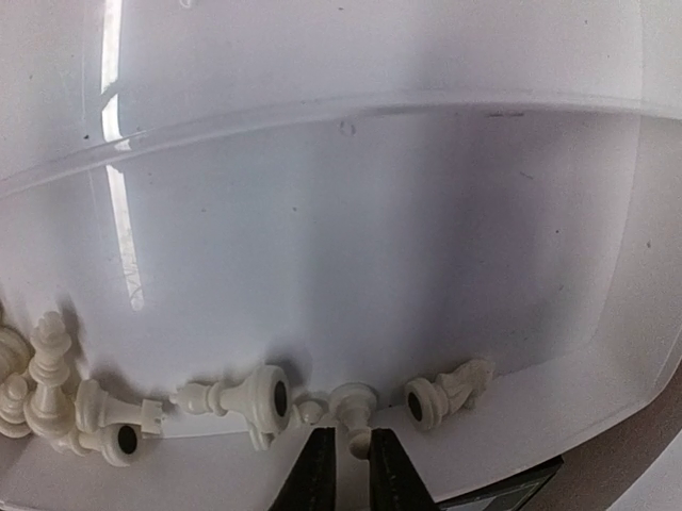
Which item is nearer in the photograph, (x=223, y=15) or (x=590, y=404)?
(x=223, y=15)

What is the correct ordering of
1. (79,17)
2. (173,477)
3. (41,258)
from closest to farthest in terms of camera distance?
(79,17) → (41,258) → (173,477)

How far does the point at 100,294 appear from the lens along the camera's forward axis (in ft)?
0.268

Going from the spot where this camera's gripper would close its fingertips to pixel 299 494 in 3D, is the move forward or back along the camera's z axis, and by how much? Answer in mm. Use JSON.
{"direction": "back", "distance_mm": 31}

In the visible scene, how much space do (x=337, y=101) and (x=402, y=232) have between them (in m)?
0.036

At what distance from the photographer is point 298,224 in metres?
0.084

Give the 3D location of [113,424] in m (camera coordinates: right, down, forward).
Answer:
(-0.075, 0.055, 0.091)

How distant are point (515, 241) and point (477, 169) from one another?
0.086 ft

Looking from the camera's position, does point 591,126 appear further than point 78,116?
Yes

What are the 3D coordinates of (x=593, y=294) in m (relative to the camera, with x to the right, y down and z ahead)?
(0.094, 0.016, 0.115)

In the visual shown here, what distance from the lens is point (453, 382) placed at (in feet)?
0.357

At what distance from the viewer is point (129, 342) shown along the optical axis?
3.52 inches

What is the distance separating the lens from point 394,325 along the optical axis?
10.2 cm

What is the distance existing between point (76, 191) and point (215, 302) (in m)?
0.046

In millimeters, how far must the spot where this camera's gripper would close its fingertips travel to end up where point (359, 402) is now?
17

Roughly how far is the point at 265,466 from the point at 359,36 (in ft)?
0.402

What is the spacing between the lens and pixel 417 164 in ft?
0.270

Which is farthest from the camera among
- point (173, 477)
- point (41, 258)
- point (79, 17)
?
point (173, 477)

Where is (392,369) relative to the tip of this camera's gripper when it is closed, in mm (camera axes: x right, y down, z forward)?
(13, -18, 18)

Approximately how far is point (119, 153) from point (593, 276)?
0.150 metres

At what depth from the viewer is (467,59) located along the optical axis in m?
0.073

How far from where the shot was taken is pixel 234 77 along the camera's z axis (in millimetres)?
67

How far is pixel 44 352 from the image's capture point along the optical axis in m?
0.075

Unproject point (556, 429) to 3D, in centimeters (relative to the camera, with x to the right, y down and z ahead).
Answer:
(7.1, 6.0, 9.8)

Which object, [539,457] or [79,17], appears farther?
[539,457]

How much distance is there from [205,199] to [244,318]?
0.034 m

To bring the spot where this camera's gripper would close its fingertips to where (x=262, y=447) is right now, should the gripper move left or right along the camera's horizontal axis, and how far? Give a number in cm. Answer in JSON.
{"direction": "left", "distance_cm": 2.7}
